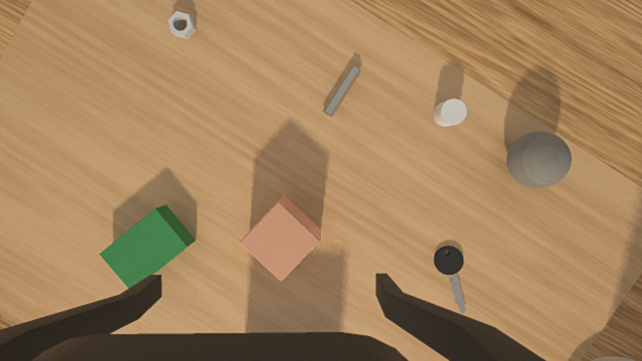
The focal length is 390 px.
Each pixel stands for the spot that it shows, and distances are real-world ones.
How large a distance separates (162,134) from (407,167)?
0.19m

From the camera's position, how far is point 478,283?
1.014 ft

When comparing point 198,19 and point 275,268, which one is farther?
point 198,19

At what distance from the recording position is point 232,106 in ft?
0.98

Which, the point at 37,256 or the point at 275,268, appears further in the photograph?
the point at 37,256

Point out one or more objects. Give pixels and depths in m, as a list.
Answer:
- cap (449, 112): 0.280 m
- nut (176, 21): 0.291 m
- block (282, 238): 0.267 m
- ball (539, 159): 0.263 m
- key (450, 269): 0.305 m

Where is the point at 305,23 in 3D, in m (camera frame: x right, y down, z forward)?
(-0.012, -0.119, 0.295)

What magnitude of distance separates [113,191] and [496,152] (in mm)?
298

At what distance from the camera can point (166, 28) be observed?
11.64 inches

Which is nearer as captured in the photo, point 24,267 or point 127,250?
point 127,250

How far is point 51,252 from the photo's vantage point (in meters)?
0.31

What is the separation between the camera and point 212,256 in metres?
0.31

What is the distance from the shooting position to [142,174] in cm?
30.4

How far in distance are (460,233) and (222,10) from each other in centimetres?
25.1

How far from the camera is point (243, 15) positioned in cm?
29.5

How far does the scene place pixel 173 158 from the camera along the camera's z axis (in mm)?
303

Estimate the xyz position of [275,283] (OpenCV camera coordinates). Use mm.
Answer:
(-36, 81, 310)

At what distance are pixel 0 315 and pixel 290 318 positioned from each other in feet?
0.76
